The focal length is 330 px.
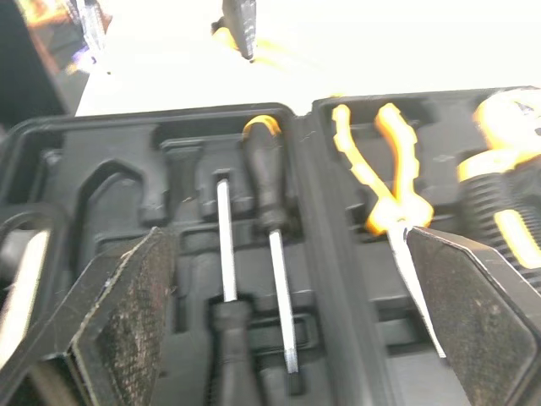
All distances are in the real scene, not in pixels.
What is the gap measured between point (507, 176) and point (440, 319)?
0.544 ft

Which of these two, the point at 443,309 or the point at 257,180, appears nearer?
the point at 443,309

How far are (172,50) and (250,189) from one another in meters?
0.18

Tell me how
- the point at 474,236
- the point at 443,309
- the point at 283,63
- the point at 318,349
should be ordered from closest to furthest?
1. the point at 443,309
2. the point at 318,349
3. the point at 474,236
4. the point at 283,63

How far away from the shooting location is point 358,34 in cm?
31.9

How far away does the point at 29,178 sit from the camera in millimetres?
210

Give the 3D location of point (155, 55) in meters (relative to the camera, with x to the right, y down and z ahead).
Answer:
(-0.104, -0.136, 0.300)

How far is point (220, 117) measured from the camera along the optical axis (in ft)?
0.74

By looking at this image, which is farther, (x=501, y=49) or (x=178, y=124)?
(x=501, y=49)

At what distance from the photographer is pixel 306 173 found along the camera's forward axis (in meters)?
0.20

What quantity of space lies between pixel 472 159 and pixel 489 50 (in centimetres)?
17.9

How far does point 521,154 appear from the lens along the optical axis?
20.8 cm

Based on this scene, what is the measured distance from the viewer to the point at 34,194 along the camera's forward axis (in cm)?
20.9

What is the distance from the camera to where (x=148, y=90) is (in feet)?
0.91

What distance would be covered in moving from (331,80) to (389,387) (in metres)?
0.23

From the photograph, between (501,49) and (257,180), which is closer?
(257,180)

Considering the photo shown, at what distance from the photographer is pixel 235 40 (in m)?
0.19

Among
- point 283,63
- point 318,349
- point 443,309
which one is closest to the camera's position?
point 443,309

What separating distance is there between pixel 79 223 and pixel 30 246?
33 millimetres

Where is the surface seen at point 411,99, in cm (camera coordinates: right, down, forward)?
(9.9, -7.5, 23.2)

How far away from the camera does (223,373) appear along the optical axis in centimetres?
14.9

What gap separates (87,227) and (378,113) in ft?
0.67

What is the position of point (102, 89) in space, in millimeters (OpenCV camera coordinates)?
(-140, -97, 276)
